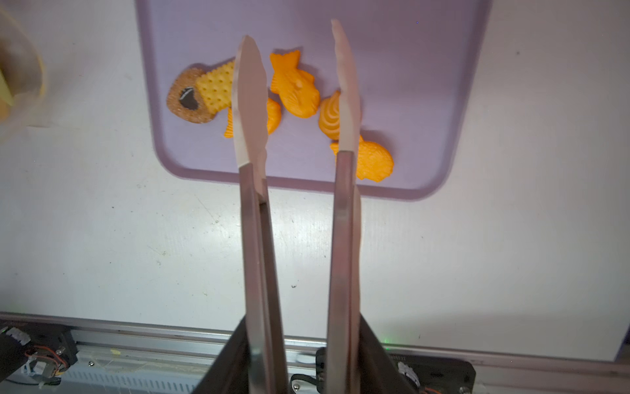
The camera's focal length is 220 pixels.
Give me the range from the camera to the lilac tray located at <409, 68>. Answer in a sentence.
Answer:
Relative to the camera, the lilac tray located at <409, 68> sits at a depth of 21 cm.
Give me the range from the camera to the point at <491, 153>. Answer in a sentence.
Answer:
Relative to the camera, the point at <491, 153> sits at a depth of 22 cm.
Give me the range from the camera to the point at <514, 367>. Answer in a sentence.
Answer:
Relative to the camera, the point at <514, 367> sits at a depth of 27 cm.
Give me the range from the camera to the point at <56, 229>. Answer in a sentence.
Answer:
Relative to the camera, the point at <56, 229> sits at a depth of 31 cm.
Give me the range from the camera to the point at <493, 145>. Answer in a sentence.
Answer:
Relative to the camera, the point at <493, 145> sits at a depth of 22 cm.
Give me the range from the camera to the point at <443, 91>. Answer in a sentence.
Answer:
Relative to the camera, the point at <443, 91> sits at a depth of 21 cm.
